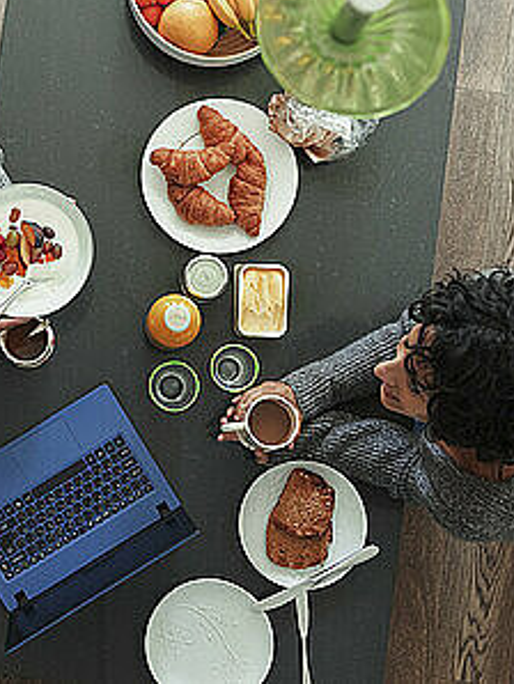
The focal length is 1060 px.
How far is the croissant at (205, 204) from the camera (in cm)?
165.2
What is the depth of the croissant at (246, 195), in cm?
165.1
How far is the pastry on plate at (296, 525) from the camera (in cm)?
158.9
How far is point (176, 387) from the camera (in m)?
1.66
